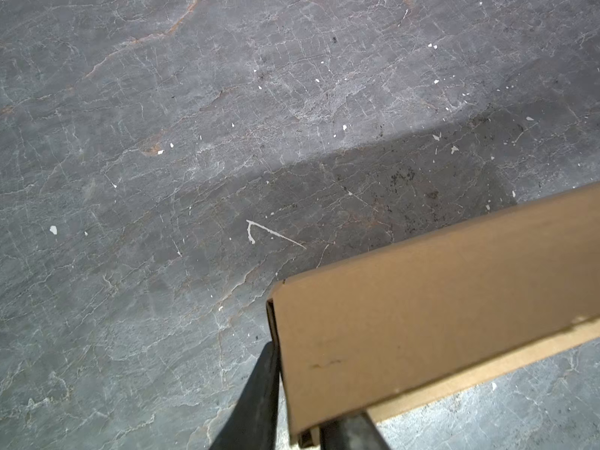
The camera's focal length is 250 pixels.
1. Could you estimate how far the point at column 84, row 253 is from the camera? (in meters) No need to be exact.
0.26 m.
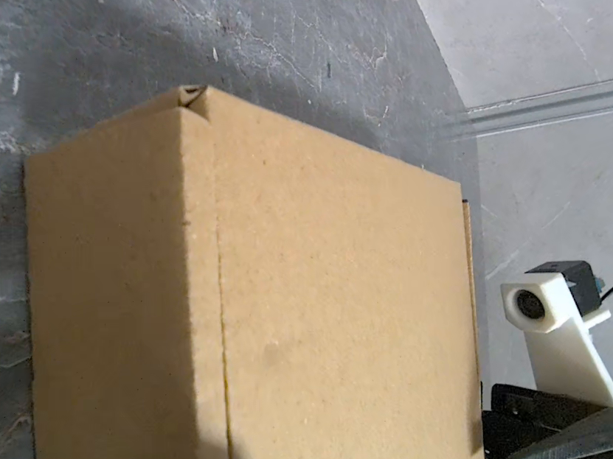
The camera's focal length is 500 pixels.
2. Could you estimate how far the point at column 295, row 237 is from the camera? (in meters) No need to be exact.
0.12 m.
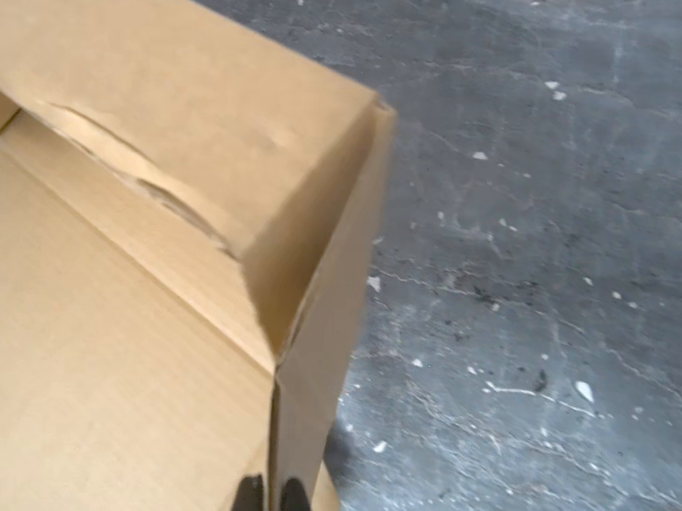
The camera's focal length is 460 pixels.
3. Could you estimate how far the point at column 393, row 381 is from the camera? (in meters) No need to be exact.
0.25 m.
